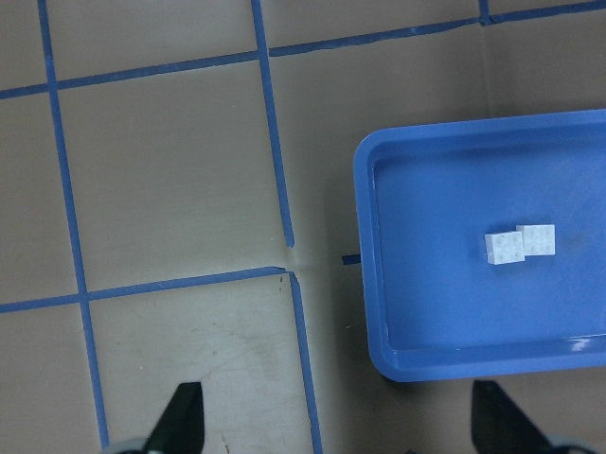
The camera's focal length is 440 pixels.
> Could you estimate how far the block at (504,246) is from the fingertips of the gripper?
14.4 in
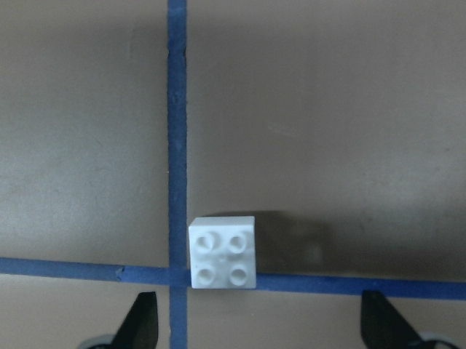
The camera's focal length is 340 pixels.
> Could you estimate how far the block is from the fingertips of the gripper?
1.2 in
